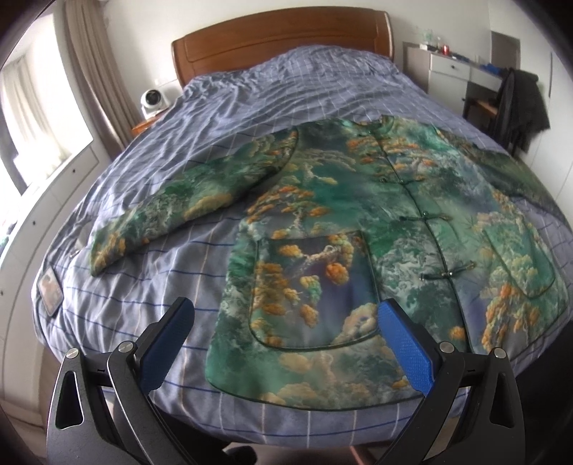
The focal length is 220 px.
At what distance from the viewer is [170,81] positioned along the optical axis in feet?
4.846

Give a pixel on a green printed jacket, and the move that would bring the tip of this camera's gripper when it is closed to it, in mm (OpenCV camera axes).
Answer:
(376,222), offset (122, -55, 146)

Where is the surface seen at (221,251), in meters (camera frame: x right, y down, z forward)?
(-0.092, 0.020, 0.310)

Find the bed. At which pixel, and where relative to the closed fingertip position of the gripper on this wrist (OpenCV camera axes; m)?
(251, 97), offset (-0.167, -0.733, 0.800)

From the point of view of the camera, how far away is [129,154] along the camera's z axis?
651mm

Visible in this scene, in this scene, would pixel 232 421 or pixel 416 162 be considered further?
pixel 416 162

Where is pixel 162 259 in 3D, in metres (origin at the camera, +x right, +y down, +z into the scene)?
(-0.195, 0.034, 0.313)

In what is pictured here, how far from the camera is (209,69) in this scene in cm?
134.0

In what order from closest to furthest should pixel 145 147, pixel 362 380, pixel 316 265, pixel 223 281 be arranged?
pixel 362 380 < pixel 316 265 < pixel 223 281 < pixel 145 147

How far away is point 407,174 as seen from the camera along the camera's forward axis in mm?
345

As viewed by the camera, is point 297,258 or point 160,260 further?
point 160,260

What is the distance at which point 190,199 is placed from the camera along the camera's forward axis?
0.353m

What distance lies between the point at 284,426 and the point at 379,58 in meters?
1.725

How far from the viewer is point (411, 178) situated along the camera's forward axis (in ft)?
1.099

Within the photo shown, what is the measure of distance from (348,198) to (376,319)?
183 mm

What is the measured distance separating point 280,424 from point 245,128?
2.204 feet

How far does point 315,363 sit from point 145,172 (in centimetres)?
63.0

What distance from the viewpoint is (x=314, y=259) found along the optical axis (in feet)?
0.828

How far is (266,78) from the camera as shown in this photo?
3.769ft
